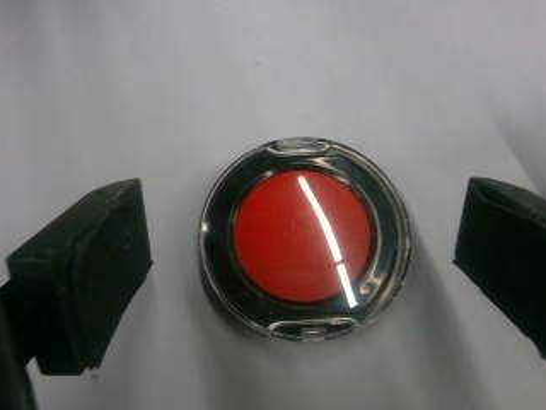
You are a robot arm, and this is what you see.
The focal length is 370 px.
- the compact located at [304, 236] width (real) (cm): 6.1
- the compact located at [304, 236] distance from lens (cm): 10.9
